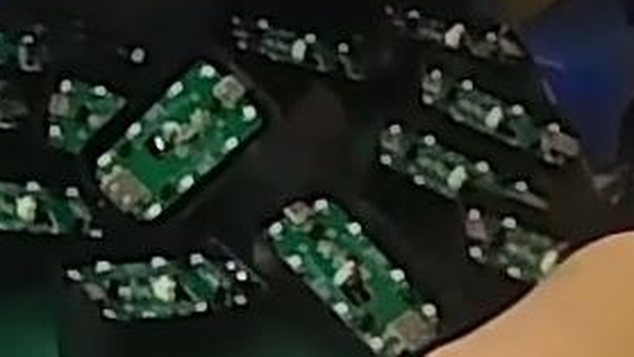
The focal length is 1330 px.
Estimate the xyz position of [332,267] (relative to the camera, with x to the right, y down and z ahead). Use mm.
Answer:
(5, 29, 436)

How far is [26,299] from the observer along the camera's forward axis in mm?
436

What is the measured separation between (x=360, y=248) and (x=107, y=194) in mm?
88

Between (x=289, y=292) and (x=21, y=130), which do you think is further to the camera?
(x=21, y=130)

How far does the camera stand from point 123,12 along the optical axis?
0.523 m

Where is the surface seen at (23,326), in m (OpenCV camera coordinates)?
(-0.097, 0.049, 0.433)

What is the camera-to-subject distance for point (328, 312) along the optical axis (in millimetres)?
427

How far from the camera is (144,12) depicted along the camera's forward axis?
1.713 feet

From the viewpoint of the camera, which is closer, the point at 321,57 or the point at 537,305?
the point at 537,305

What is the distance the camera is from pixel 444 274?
0.443 metres

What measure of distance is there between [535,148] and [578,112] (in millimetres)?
713

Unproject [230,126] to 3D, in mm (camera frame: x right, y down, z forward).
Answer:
(-31, -19, 474)

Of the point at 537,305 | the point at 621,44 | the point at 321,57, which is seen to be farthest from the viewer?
the point at 621,44

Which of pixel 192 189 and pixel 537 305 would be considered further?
pixel 192 189

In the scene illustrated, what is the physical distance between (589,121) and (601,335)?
93.4 cm

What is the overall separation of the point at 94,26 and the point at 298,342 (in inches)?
6.74

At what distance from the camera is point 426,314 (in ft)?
1.417

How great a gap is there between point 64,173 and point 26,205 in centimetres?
3.2

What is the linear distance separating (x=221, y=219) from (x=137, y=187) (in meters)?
0.031

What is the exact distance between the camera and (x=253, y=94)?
0.476 meters

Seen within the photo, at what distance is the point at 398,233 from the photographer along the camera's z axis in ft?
1.477

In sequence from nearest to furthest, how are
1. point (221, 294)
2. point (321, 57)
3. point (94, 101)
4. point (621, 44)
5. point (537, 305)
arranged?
point (537, 305)
point (221, 294)
point (94, 101)
point (321, 57)
point (621, 44)

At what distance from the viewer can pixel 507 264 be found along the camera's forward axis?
43.9cm
